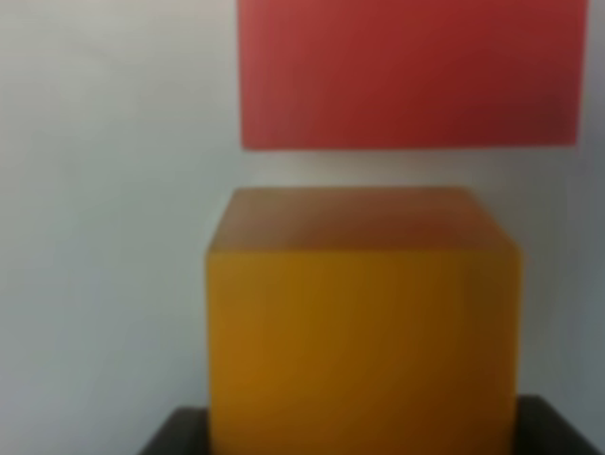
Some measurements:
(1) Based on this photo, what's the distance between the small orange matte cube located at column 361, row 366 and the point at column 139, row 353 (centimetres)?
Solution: The direct distance between the small orange matte cube located at column 361, row 366 and the point at column 139, row 353 works out to 5.2 cm.
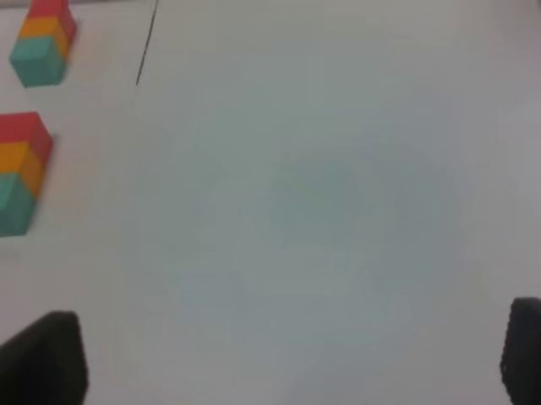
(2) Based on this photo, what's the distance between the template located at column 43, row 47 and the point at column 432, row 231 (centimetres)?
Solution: The direct distance between the template located at column 43, row 47 and the point at column 432, row 231 works out to 43.3 cm.
